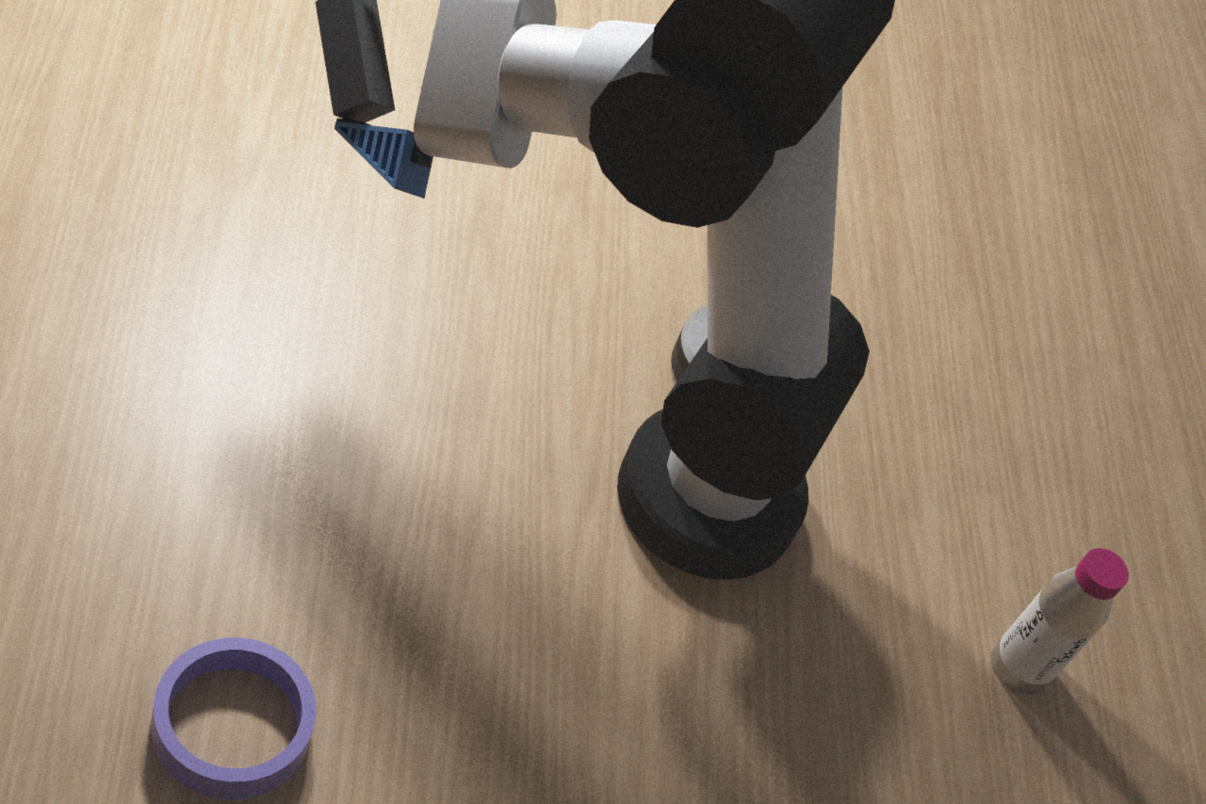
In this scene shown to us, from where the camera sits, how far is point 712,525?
120.3cm

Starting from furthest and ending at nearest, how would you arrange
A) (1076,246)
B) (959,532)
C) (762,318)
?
(1076,246) > (959,532) > (762,318)

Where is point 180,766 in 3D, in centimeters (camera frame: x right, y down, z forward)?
(-23.8, 20.5, 102.8)

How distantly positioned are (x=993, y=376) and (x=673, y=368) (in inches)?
10.35

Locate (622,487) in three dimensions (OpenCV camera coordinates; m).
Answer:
(0.013, 0.057, 1.228)

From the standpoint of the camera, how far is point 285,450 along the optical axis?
1.196 metres

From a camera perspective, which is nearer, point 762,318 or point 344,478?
point 762,318

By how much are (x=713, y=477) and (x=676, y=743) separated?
0.167 meters

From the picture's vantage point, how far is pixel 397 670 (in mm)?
1120

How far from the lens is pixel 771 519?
1218 millimetres

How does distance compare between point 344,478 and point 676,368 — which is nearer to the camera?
point 344,478

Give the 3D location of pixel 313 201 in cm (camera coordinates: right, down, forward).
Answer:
(-21.1, -14.6, 133.2)

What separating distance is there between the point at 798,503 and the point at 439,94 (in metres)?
0.373

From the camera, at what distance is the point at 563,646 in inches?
45.68

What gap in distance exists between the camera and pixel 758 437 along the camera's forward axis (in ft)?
3.637

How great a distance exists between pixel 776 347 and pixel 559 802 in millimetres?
302

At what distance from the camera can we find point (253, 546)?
3.764ft

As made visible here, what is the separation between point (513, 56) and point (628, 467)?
0.308 meters

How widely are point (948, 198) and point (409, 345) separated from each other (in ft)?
1.635

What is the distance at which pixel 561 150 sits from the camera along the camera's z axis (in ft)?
4.688

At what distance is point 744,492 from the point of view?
1.148 metres

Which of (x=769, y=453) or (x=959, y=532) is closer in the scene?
(x=769, y=453)

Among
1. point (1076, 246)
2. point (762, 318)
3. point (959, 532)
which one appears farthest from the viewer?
point (1076, 246)
